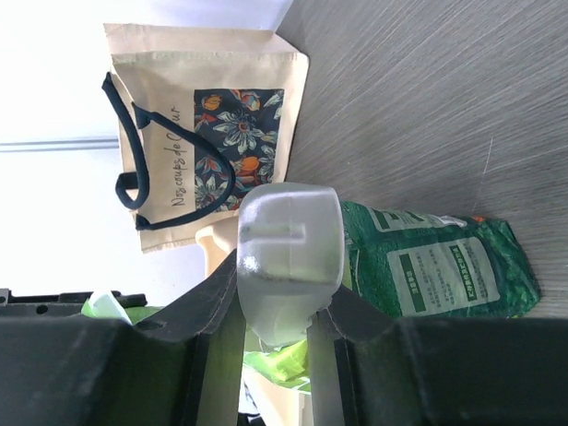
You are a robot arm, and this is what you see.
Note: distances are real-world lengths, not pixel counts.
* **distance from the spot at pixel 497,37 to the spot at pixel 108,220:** 40 inches
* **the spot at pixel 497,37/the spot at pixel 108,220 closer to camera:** the spot at pixel 497,37
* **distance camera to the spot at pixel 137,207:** 20 inches
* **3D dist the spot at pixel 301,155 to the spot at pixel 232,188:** 5 inches
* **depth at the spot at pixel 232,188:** 22 inches
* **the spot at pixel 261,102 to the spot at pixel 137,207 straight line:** 9 inches
